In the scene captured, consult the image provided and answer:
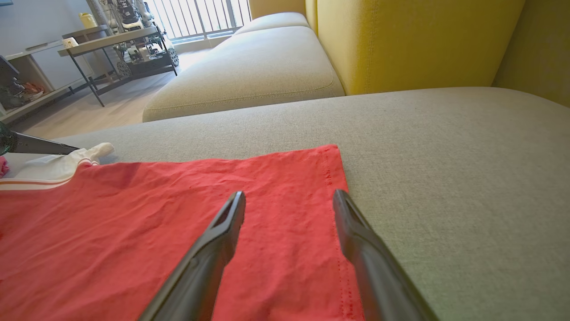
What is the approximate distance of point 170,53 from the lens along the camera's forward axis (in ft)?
8.111

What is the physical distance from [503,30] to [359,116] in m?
0.392

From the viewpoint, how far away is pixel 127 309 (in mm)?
122

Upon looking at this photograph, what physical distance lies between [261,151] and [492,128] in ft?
0.833

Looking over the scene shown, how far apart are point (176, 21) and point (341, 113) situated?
163.88 inches

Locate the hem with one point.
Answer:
[332, 178]

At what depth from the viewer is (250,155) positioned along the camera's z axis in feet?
0.783

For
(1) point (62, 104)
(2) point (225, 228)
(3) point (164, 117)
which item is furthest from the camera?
(1) point (62, 104)

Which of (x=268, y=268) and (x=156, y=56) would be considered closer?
(x=268, y=268)

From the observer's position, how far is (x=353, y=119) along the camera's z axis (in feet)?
0.919

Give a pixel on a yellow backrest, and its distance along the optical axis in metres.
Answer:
(413, 40), 0.423 metres

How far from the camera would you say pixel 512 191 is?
16.5 centimetres

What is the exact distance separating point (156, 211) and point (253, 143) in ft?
0.410

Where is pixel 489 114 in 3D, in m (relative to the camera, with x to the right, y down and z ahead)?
(0.245, -0.077, 0.255)

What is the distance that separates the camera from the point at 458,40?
0.412 m

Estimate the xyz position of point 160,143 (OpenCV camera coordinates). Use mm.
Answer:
(-162, -46, 284)

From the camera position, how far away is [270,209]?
16.9 cm

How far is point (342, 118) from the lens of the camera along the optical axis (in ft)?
0.929

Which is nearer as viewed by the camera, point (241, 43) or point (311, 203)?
point (311, 203)
